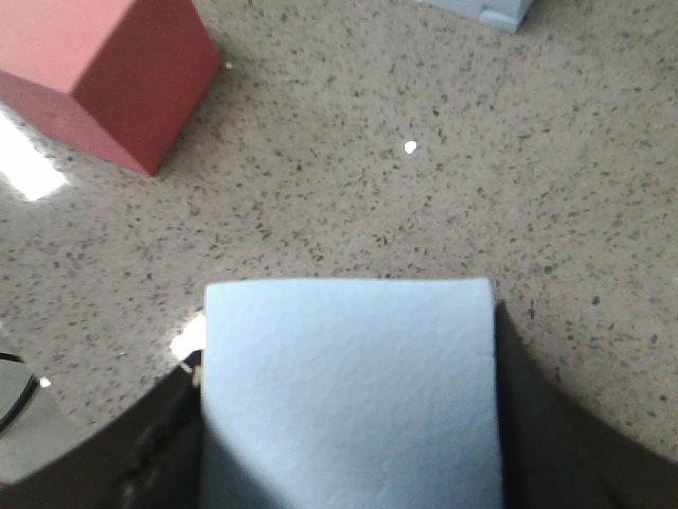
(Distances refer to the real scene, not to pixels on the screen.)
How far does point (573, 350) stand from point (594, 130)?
8.3 centimetres

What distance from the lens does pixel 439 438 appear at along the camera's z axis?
0.314ft

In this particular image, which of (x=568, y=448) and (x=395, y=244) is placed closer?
(x=568, y=448)

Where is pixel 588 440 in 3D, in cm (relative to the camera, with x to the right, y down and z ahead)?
(3.6, 2.8, 7.5)

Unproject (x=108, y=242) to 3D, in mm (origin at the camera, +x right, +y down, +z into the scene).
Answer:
(-89, 0, 205)

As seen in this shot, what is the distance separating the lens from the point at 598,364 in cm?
16.9

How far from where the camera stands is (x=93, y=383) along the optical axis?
7.34 inches

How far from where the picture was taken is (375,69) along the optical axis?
218 millimetres

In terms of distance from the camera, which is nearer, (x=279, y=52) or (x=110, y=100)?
(x=110, y=100)

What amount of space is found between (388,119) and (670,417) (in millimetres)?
140

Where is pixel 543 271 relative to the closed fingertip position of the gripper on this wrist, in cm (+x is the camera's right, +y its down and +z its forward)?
(6.9, -2.2, 6.4)

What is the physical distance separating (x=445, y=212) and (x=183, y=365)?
0.119 m

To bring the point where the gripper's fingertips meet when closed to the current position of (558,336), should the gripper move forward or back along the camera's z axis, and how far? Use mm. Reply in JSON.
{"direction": "forward", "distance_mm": 57}

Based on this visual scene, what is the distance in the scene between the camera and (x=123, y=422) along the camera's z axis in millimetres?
85

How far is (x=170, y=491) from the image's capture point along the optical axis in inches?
3.35

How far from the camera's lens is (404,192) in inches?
7.78

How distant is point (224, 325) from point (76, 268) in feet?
0.428

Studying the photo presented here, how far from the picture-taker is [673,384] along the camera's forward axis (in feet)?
0.539

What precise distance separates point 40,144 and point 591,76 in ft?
0.748

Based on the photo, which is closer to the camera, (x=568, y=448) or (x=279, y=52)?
(x=568, y=448)

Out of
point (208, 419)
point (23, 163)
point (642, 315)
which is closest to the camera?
point (208, 419)

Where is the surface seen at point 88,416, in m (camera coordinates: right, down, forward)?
(-0.086, 0.060, 0.183)

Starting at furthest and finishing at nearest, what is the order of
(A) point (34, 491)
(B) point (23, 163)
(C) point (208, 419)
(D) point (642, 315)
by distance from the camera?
(B) point (23, 163) > (D) point (642, 315) > (C) point (208, 419) > (A) point (34, 491)

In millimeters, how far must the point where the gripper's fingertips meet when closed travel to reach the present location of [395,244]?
83

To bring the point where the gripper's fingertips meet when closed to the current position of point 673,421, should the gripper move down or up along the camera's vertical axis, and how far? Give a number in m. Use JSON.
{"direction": "down", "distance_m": 0.023}

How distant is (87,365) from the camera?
0.620ft

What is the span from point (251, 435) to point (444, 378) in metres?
0.037
